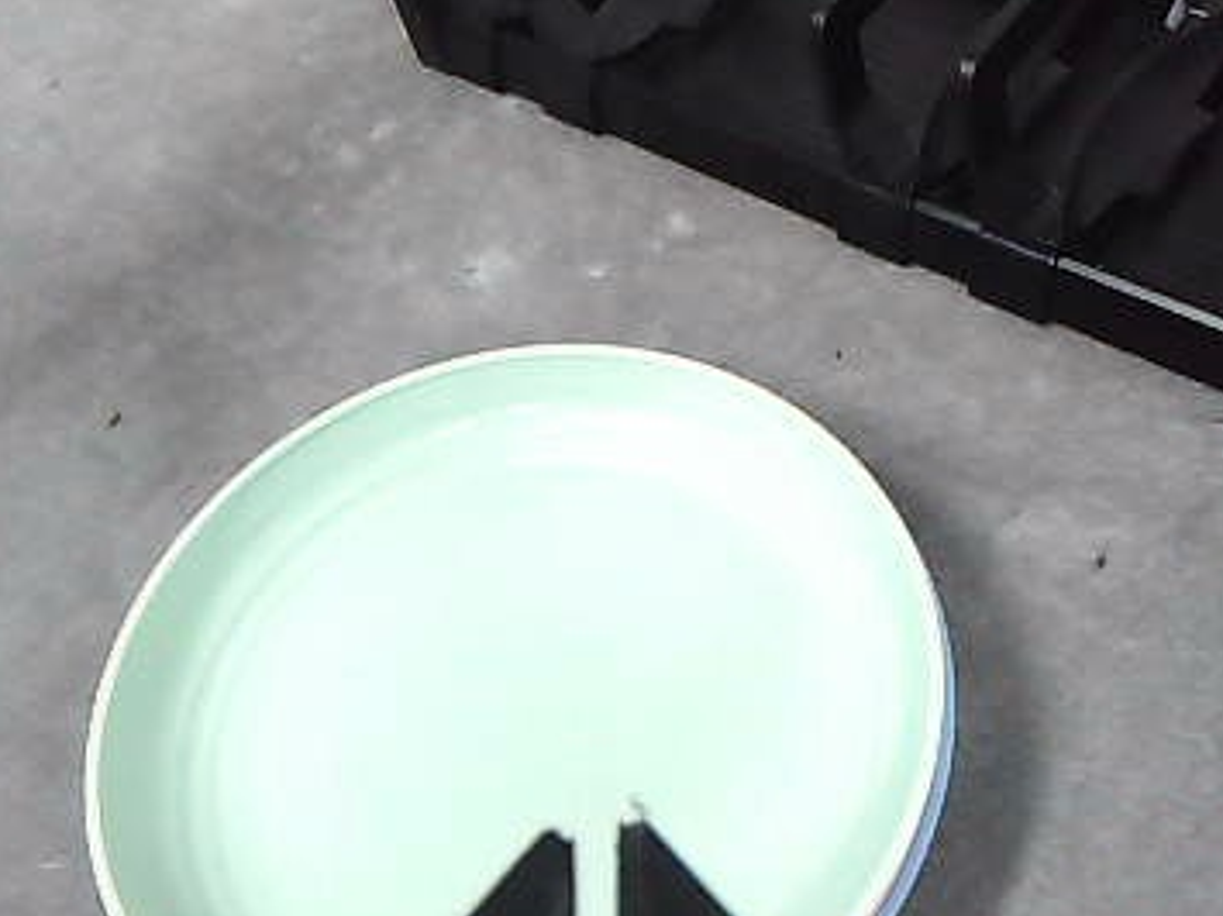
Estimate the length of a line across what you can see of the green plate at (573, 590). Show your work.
Actual size: about 20.7 cm
Edges: (104, 672), (941, 786)
Size in pixels = sqrt((941 - 104)^2 + (786 - 672)^2) = 845 px
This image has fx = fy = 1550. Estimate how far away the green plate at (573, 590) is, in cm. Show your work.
Depth = focal length * actual size / size in pixels = 1550 * 20.7 / 845 = 38.0 cm
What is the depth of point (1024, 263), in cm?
41.2
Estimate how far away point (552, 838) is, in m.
0.12
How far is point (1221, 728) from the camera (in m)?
0.35
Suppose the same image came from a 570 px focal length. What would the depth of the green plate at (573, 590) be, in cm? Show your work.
Depth = focal length * actual size / size in pixels = 570 * 20.7 / 845 = 14.0 cm
